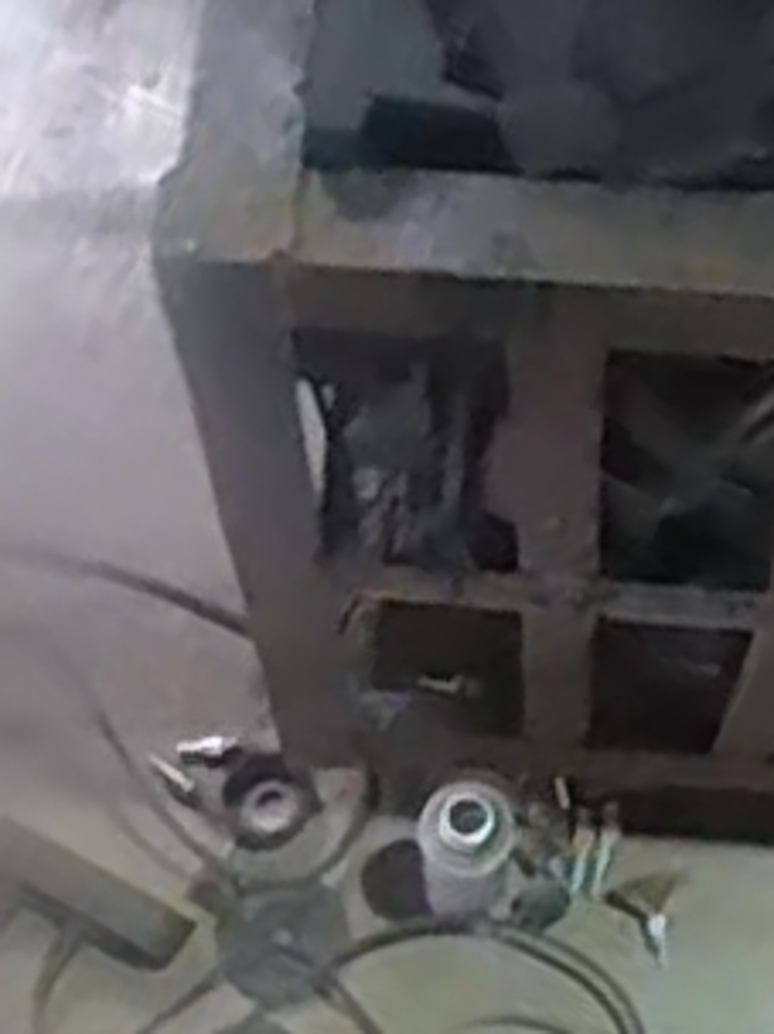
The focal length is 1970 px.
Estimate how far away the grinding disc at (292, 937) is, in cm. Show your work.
Endpoints: (216, 940), (351, 940)
True size ≈ 9.1 cm
Size in pixels = 351 - 216 = 135 px
Distance = focal length · true size / size in pixels = 1970 · 9.1 / 135 = 132.8 cm
